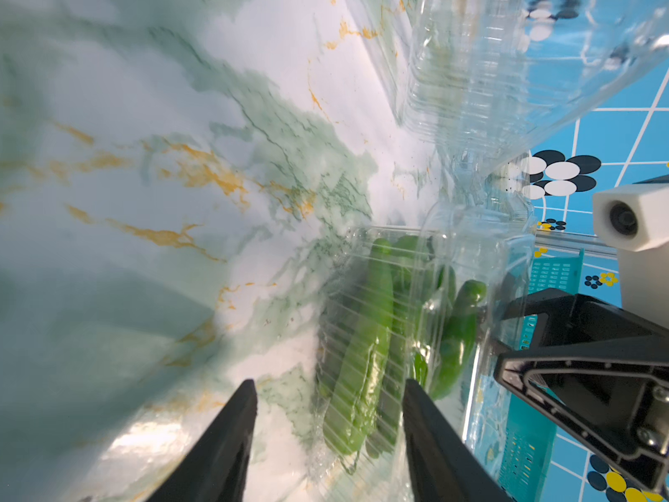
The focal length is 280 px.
Say the depth of point (574, 275). Give it in m.
Approx. 0.463 metres.
In the actual world, point (302, 109) is how far from point (574, 275)? Give it in m.
Approx. 0.532 metres.
Let me know the depth of point (107, 225). Give it in m.
Approx. 0.072 metres.
Find the distance between point (596, 126) and the camera. Give it in m.
Approx. 0.478 metres.
camera to point (555, 181) distance pls
Give it in m.
Approx. 0.611 metres.
How far away from the viewer does point (302, 109) sit? Give it in m.
Approx. 0.115 metres.
